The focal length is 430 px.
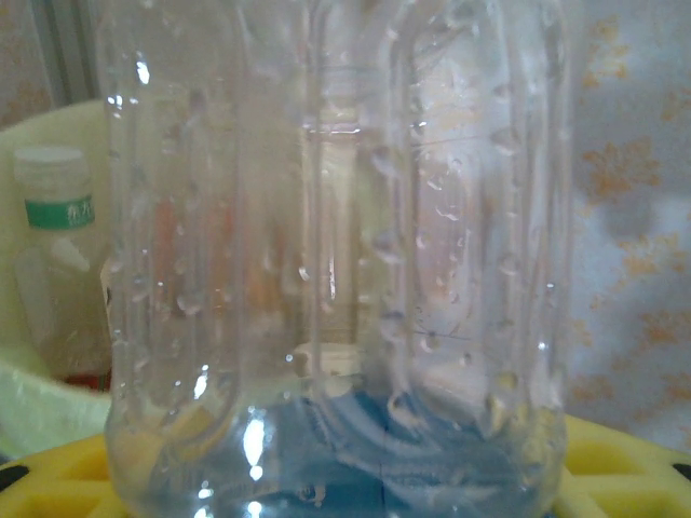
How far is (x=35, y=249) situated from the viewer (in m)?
0.28

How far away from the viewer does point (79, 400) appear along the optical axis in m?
0.17

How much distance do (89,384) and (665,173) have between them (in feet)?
1.56

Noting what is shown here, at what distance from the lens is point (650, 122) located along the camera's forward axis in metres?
0.31

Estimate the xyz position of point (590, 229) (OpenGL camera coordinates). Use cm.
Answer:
(22.3, 2.7, -37.7)

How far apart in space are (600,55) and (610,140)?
66mm

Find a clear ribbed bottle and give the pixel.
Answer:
(335, 237)

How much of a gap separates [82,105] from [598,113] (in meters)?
0.38

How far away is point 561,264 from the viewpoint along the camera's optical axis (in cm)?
39.5

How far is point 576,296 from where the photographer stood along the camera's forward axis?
1.393 feet

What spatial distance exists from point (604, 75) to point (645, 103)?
0.04 meters

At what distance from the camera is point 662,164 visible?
1.070 feet

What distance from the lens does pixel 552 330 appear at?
42.9 cm

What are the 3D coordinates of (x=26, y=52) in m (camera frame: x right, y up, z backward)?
(-0.285, 0.189, -0.383)

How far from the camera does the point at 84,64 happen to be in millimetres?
415

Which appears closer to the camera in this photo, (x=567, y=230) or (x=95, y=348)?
(x=95, y=348)

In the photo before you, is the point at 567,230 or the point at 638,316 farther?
the point at 638,316

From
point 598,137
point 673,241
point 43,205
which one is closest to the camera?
point 43,205
